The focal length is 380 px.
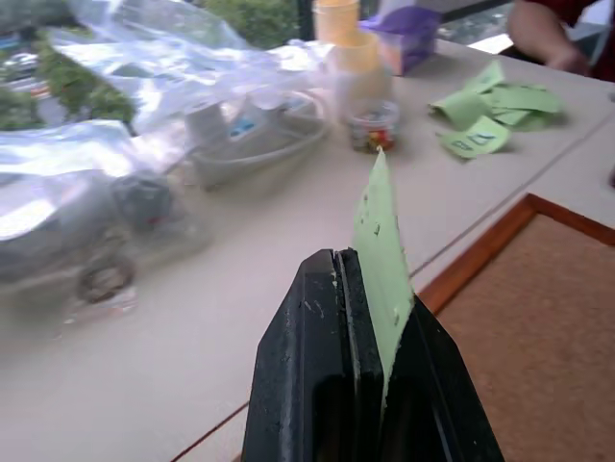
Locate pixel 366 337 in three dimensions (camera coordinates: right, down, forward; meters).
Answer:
(0.010, 0.018, 0.063)

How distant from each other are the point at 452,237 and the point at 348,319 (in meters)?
0.249

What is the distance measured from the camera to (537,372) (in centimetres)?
20.5

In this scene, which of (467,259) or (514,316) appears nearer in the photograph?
(514,316)

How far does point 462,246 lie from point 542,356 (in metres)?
0.093

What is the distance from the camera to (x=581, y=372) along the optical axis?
204mm

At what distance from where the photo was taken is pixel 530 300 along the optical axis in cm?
23.9

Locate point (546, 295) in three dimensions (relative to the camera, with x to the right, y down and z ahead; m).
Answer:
(0.154, 0.041, 0.242)

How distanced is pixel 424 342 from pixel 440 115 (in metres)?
0.446

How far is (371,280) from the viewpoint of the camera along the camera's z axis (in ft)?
0.230

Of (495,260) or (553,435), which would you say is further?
(495,260)

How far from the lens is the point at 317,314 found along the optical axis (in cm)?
6.6

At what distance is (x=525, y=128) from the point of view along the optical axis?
0.435 m

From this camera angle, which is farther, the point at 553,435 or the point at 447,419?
the point at 553,435

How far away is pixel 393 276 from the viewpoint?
61mm

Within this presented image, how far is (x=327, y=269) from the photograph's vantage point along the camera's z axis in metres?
0.077

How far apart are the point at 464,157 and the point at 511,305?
0.650 feet
